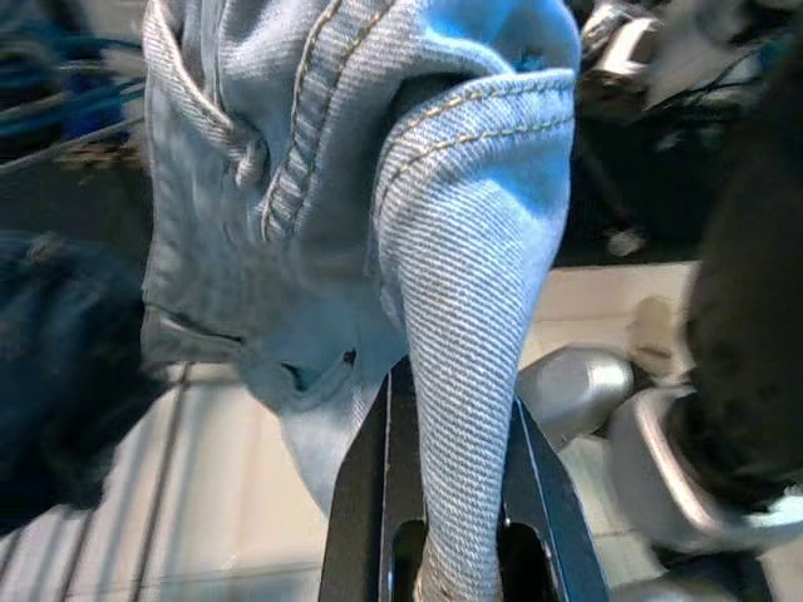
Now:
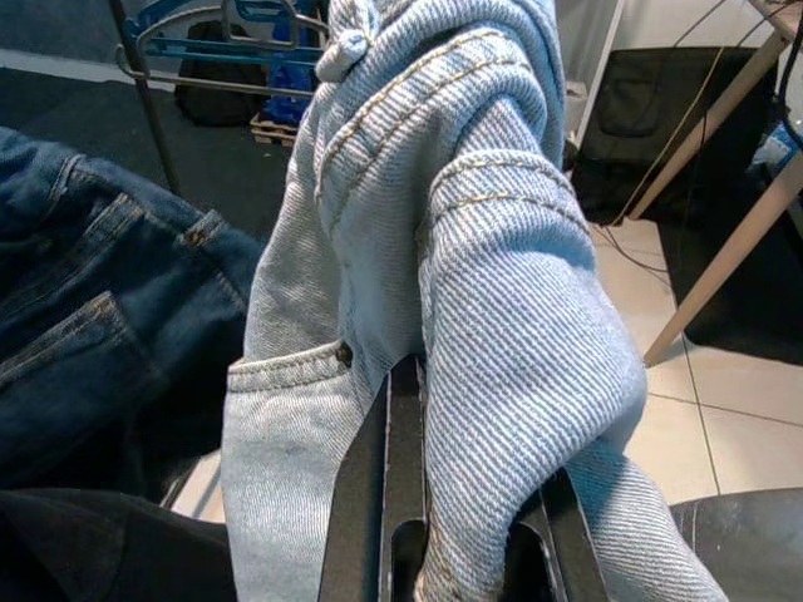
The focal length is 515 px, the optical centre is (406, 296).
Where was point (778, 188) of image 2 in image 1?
hidden
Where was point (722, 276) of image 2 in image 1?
hidden
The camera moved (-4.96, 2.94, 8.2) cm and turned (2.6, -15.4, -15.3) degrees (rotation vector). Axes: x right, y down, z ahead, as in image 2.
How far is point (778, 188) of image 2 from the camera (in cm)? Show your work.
In image 1: hidden, so can't triangulate
Depth ≈ 85.8 cm
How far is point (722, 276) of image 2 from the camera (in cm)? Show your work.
In image 1: hidden, so can't triangulate
Depth ≈ 101.3 cm
